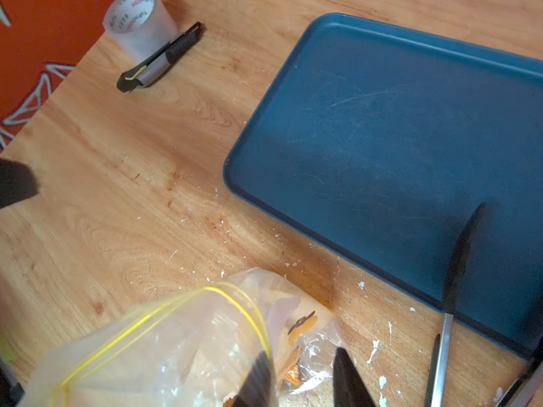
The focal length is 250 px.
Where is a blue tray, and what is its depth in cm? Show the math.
Position in the image: (402, 125)
Edge pixels: (390, 283), (516, 55)
Apparent span = sqrt((516 - 390)**2 + (283 - 55)**2) = 260 px
Actual span ~ 27.5 cm
Distance from the camera = focal length * actual span / apparent span = 250 * 27.5 / 260 = 26.4 cm
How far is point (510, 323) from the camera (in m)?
0.219
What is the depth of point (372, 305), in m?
0.246
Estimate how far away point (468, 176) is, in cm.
25.8
